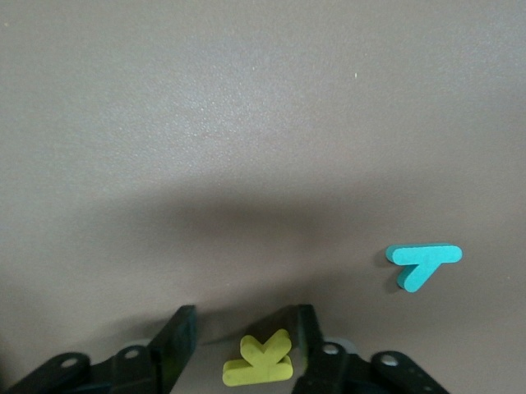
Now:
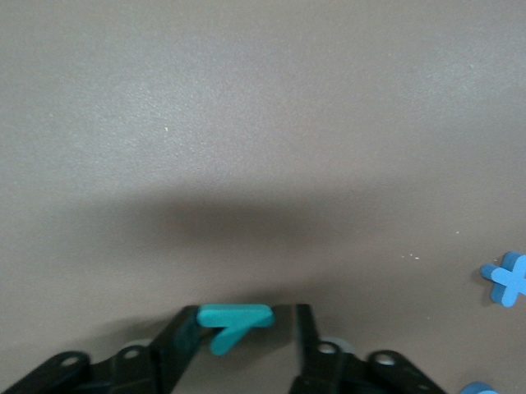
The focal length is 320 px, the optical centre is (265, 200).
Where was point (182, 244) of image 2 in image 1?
[371, 186]
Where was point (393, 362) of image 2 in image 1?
on the gripper
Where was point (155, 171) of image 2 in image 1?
[346, 115]
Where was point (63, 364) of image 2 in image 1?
on the gripper
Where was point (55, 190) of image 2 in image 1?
[256, 138]
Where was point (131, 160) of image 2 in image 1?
[323, 106]
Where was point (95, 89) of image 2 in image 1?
[290, 38]
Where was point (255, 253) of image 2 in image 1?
[438, 192]
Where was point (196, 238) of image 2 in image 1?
[384, 179]
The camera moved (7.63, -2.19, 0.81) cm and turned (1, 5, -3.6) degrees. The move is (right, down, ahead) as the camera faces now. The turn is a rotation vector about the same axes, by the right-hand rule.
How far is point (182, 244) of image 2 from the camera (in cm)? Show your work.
Match in image 1: (371, 186)
Lens distortion: small
Without the rotation = (371, 186) rotated by (-1, -5, 3.6) degrees = (341, 198)
Parallax in x = 341 - 182 = 159 px
Pixels from centre = 341 - 265 = 76 px
Depth = (focal length × move right - pixels from centre × move ahead) / parallax = (320 × 7.63 - 76 × 0.81) / 159 = (2441.6 - 61.56) / 159 = 2380.04 / 159 = 15.0 cm
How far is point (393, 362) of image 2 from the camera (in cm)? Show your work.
Match in image 1: it moves with the camera, so can't triangulate
Depth ≈ 10.3 cm
